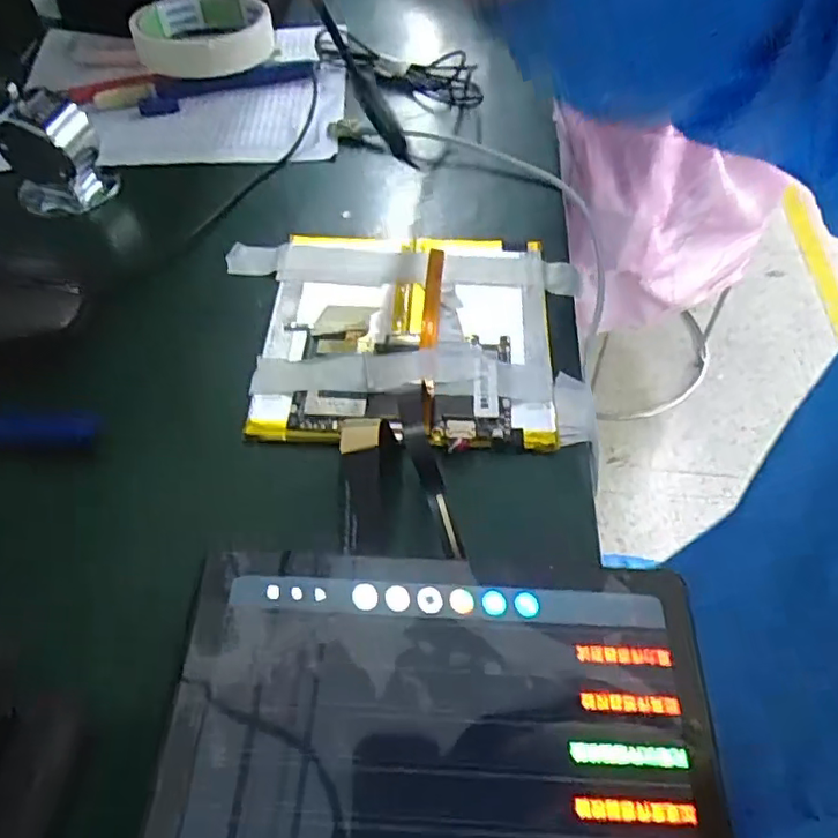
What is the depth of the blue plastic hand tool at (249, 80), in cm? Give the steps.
Edges: (141, 100), (313, 76)
True size across the view: about 11.1 cm
Size in the image = sqrt((313 - 141)^2 + (100 - 76)^2) = 174 px
Focal length: about 680 px
Distance from the camera = focal length * true size / size in the image = 680 * 11.1 / 174 = 43.4 cm
